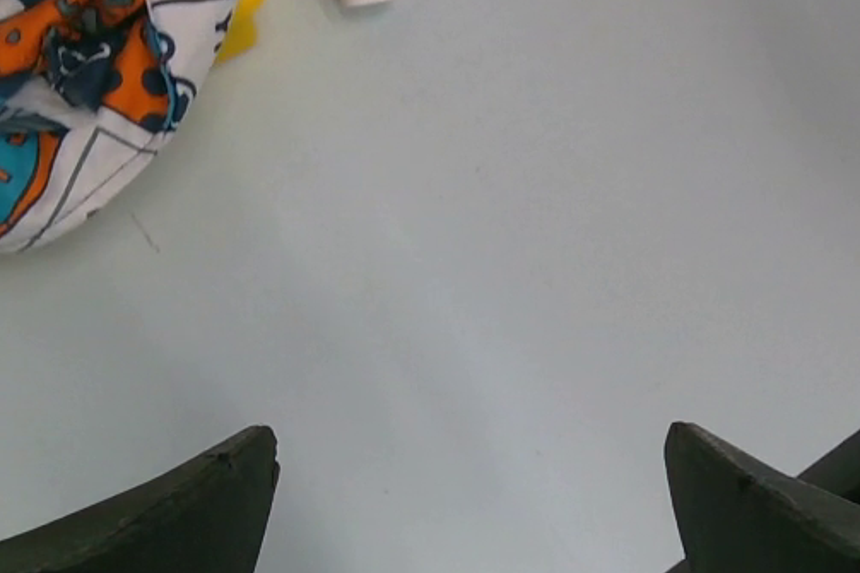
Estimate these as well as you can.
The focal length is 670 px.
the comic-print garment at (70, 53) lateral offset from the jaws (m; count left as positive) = 0.175
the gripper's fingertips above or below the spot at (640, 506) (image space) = above
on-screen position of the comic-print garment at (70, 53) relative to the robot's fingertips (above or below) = above
